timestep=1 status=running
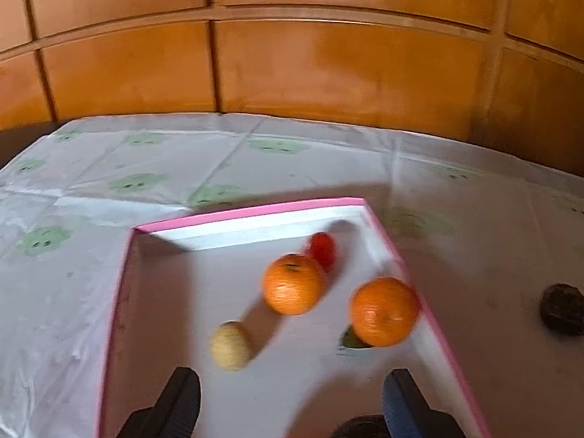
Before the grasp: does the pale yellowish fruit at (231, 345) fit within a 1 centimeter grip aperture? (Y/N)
N.
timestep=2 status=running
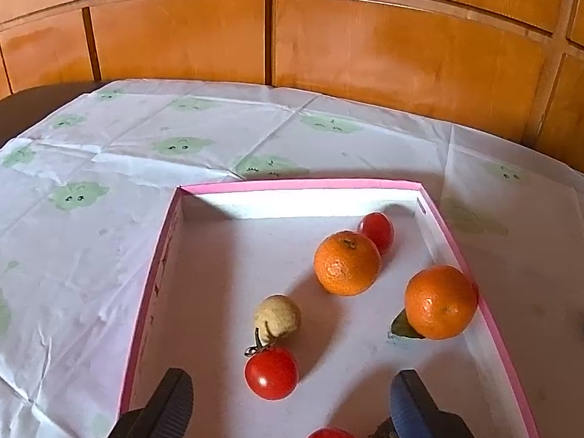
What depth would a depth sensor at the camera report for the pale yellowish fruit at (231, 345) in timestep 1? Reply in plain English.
Roughly 21 centimeters.
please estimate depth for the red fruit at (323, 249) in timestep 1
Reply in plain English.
Close to 27 centimeters.
